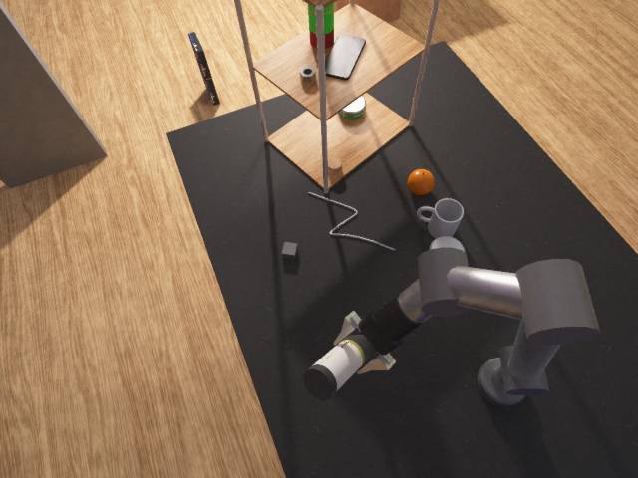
Input: If I'm looking through this camera, how far away is the mug at (447, 213)?
Output: 1091mm
Input: Roughly how far is the mug at (447, 213) from the phone at (344, 57) in the actual scene?
Output: 459mm
Input: what is distance of pixel (55, 383) to the camera
Output: 1804mm
Input: In terms of distance to the camera, which is greater: the phone at (344, 57) or the bottle at (337, 366)?
Output: the phone
Input: Work out how far pixel (426, 263) is from the camera's viewpoint.
Output: 618mm
Input: Quick one: depth of pixel (448, 83)?
Output: 1351mm
Input: Need depth of pixel (190, 453) from the camera.
Output: 1658mm
Input: Estimate the camera's range to pixel (129, 332).
Output: 1901mm
